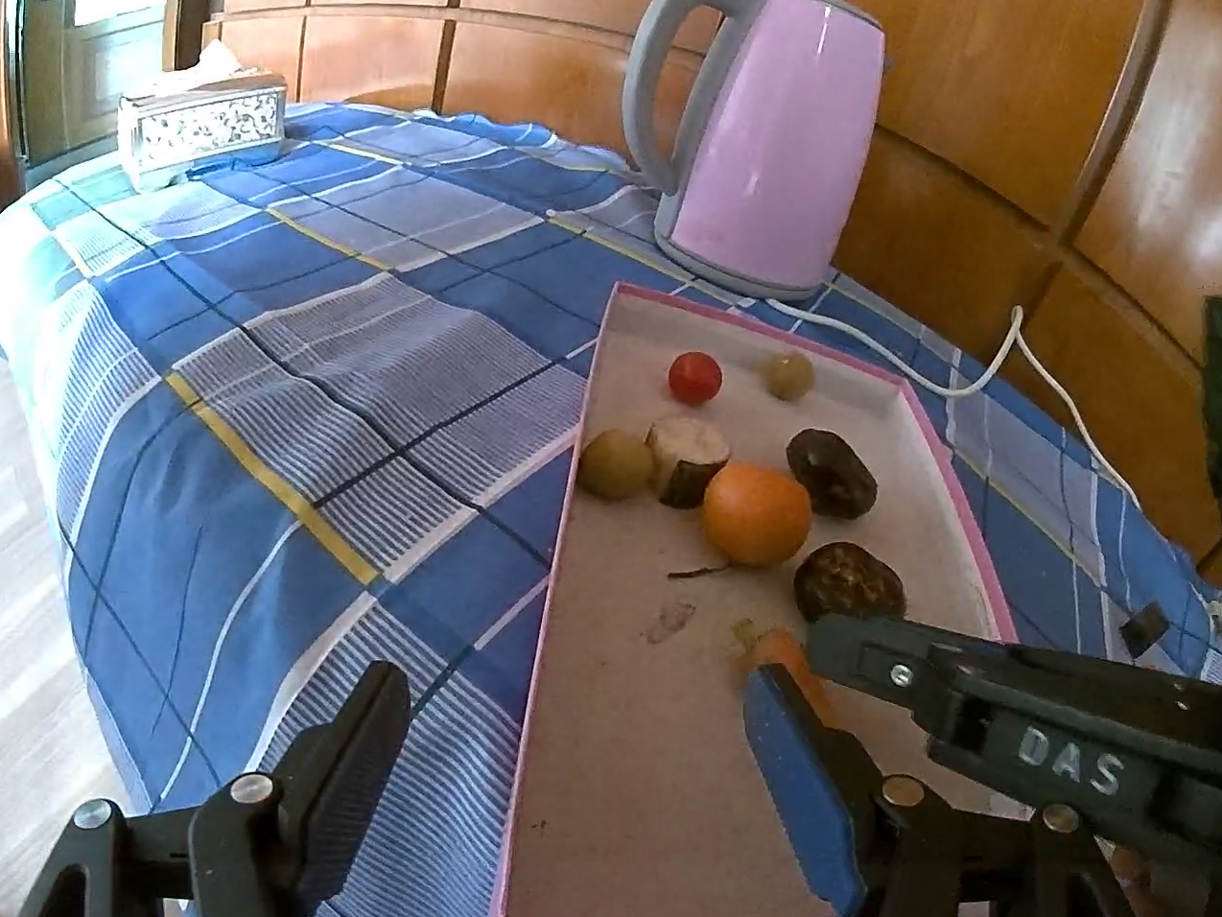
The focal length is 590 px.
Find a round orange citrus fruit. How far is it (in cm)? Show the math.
Position in the image: (758, 512)
Edge pixels: (744, 564), (768, 468)
Size in pixels = sqrt((768 - 744)**2 + (564 - 468)**2) = 99 px
Real size ~ 3.6 cm
Distance from the camera = focal length * real size / size in pixels = 590 * 3.6 / 99 = 21.5 cm
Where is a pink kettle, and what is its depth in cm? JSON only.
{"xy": [758, 183], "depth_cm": 35.1}
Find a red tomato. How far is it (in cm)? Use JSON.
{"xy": [693, 373], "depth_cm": 27.6}
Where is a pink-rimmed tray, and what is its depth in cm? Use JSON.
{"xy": [646, 841], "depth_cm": 14.6}
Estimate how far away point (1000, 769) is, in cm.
7.0
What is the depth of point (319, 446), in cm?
21.9
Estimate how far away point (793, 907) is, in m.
0.137
